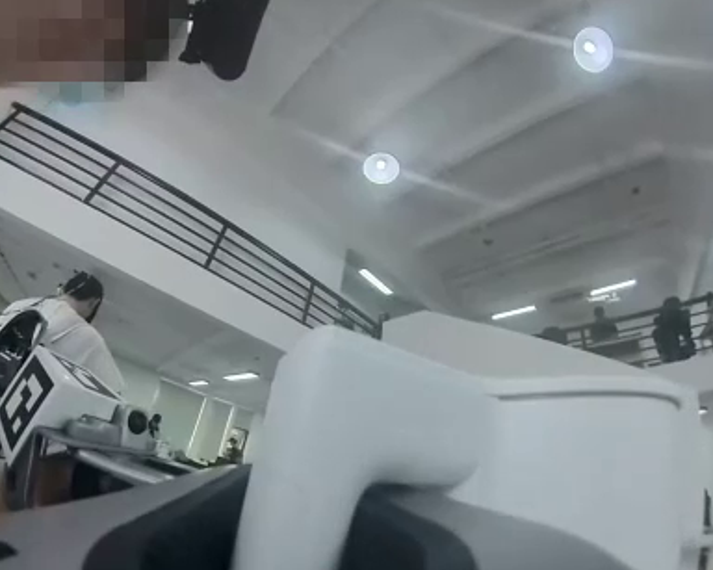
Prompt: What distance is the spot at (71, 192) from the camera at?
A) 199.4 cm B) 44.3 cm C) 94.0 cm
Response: A)

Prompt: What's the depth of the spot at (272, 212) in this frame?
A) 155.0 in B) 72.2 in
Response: A)

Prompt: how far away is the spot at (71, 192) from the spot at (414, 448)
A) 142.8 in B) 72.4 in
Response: A)

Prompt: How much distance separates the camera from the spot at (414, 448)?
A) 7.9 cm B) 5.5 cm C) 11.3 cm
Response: A)

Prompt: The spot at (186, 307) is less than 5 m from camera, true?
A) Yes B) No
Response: A)

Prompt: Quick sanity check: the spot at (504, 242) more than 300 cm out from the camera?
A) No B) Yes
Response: B)

